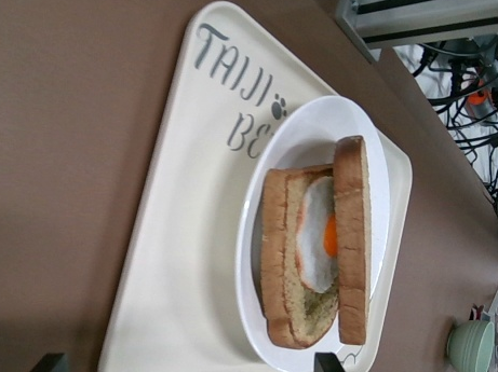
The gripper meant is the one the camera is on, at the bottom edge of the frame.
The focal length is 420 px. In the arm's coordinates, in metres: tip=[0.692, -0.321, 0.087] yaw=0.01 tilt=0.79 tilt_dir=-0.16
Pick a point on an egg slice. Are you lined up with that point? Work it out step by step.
Egg slice: pixel (317, 239)
Where the gripper would land if lowered vertically: (83, 297)
Gap right in the image: about 0.167 m
Gap up in the image: about 0.002 m
Image right, in the arm's axes = (cos(yaw), sin(yaw)) = (cos(0.01), sin(0.01)) = (1.000, 0.010)
Image up, in the arm's axes = (-sin(yaw), cos(yaw)) = (-0.010, 1.000)
Move = gap right * image right + gap up * image up = 0.167 * (1.000, 0.010) + 0.002 * (-0.010, 1.000) = (0.167, 0.004) m
New position = tip + move = (0.692, -0.321) + (0.167, 0.004) = (0.859, -0.317) m
Length of the move = sqrt(0.167^2 + 0.004^2) = 0.167 m
Lined up (within 0.02 m)? 0.167 >= 0.02, so no
